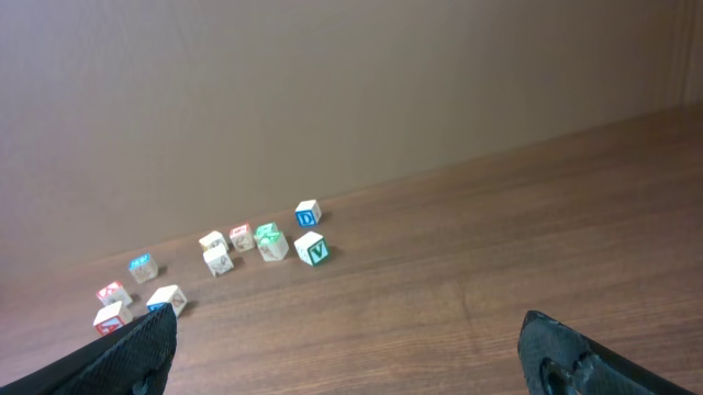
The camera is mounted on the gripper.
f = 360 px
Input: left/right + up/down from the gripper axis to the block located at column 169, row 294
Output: 22.3 cm left, 22.2 cm down
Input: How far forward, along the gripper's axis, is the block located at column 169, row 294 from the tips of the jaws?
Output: About 27.6 cm
